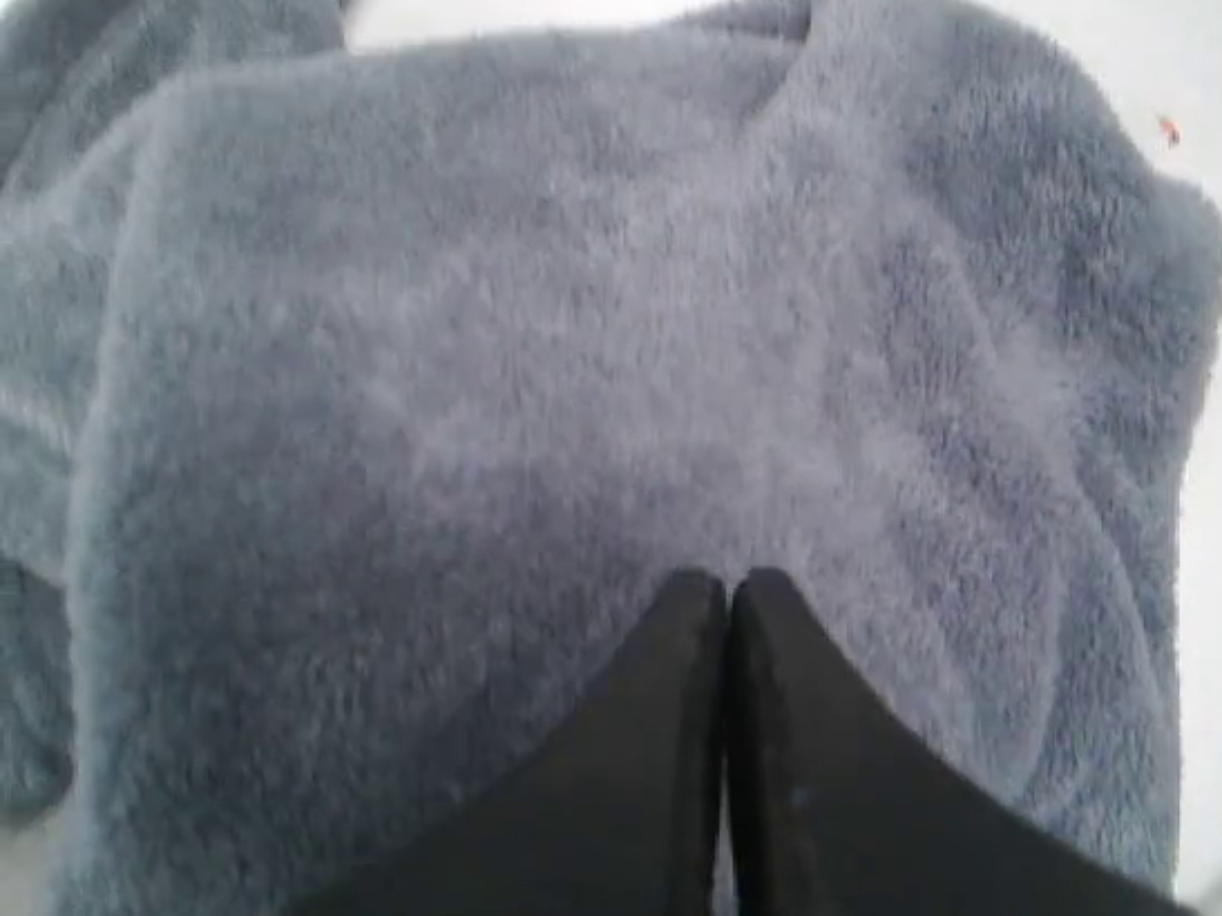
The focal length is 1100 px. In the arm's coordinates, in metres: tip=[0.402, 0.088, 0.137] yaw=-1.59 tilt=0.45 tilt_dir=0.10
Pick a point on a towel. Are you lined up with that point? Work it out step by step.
Towel: at (405, 354)
Spot straight below the gripper: (742, 590)
Error right in the image ≈ -0.051 m
Error up in the image ≈ 0.043 m
Image right, in the arm's axes = (cos(yaw), sin(yaw)) = (cos(-1.59), sin(-1.59)) = (-0.019, -1.000)
Image up, in the arm's axes = (-sin(yaw), cos(yaw)) = (1.000, -0.019)
Move = error right · image right + error up · image up = -0.051 · (-0.019, -1.000) + 0.043 · (1.000, -0.019) = (0.044, 0.050) m
New position = tip + move = (0.402, 0.088) + (0.044, 0.050) = (0.446, 0.138) m
Distance to move = √(0.044² + 0.050²) = 0.067 m
Lined up (within 0.02 m)? 0.067 ≥ 0.02, so no
